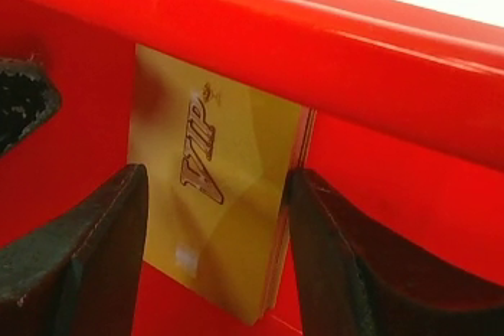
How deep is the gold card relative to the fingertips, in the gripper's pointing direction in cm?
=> 0.9
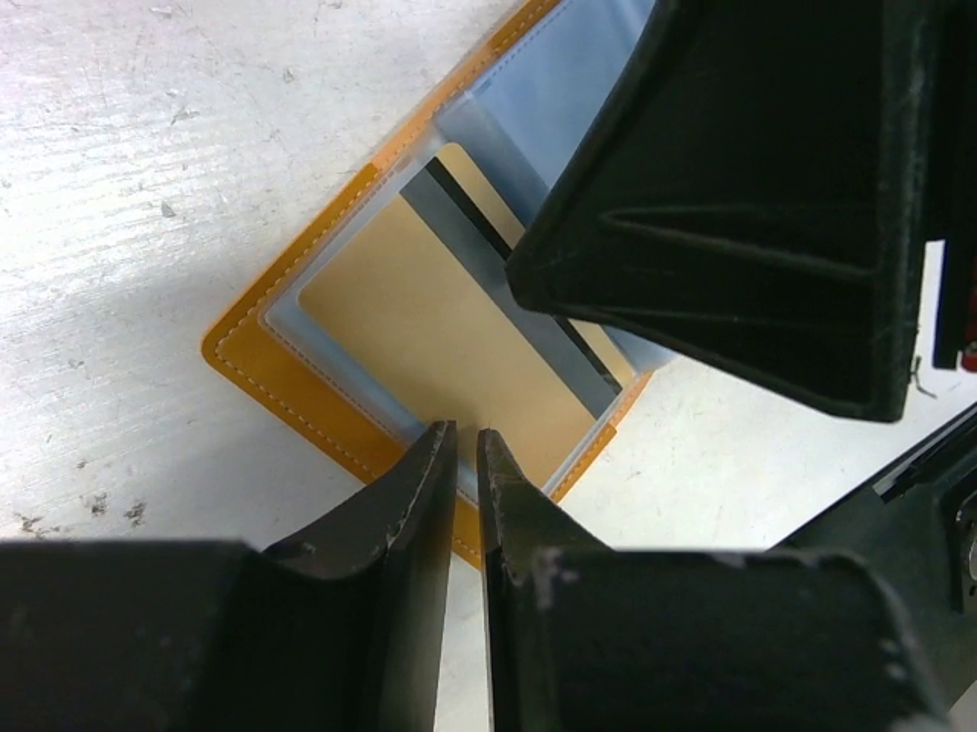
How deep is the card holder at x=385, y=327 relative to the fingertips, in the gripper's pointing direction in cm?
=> 1.8
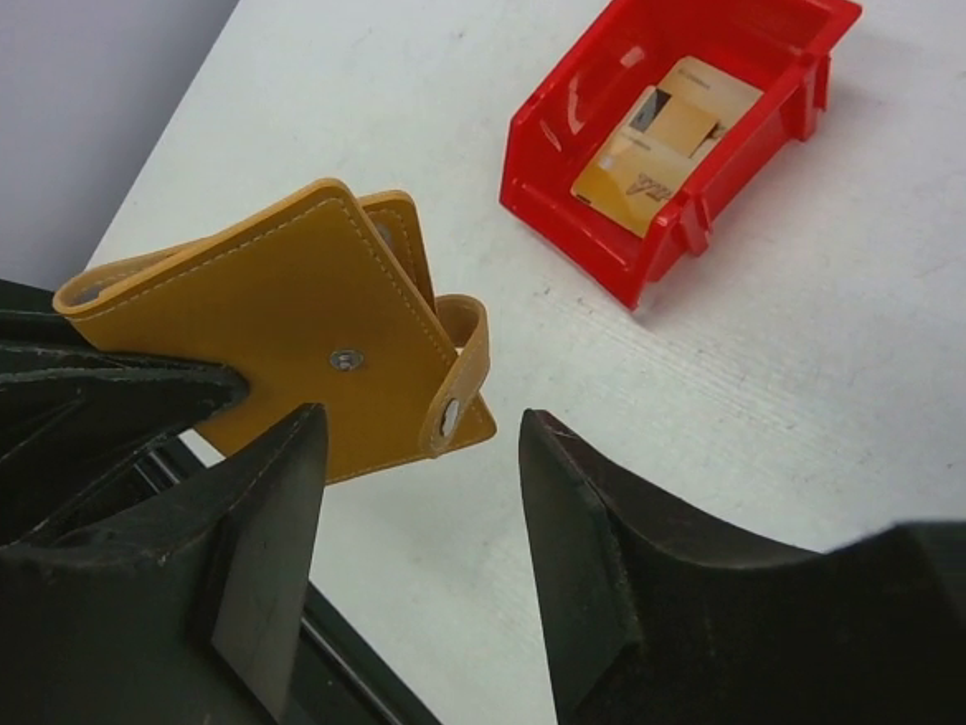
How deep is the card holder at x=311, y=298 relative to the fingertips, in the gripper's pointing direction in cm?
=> 2.1
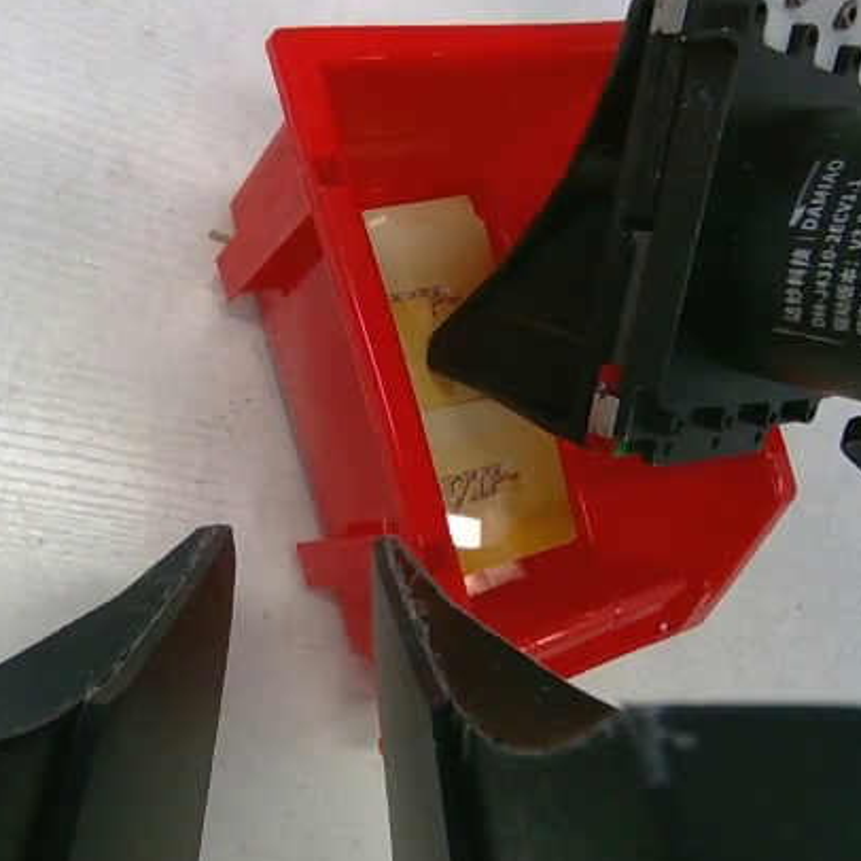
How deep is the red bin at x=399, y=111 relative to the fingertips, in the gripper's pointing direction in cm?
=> 13.3
